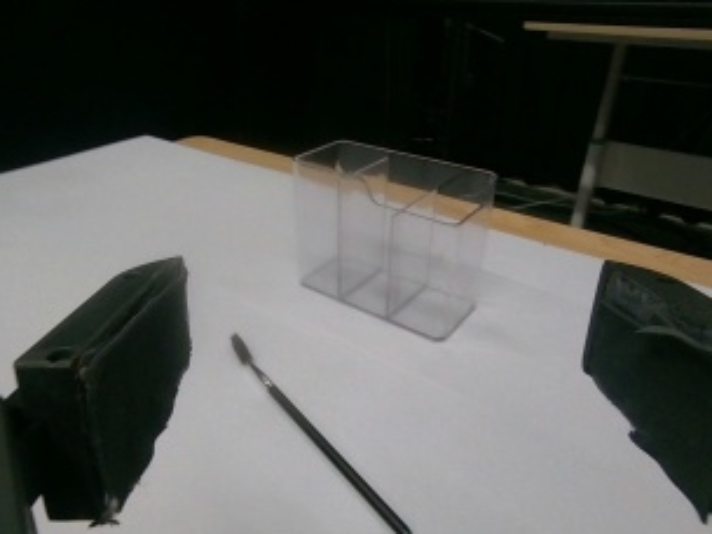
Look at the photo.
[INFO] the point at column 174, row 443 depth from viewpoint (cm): 26.1
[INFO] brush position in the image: column 315, row 436
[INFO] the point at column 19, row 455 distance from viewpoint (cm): 5.7
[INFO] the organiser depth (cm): 32.2
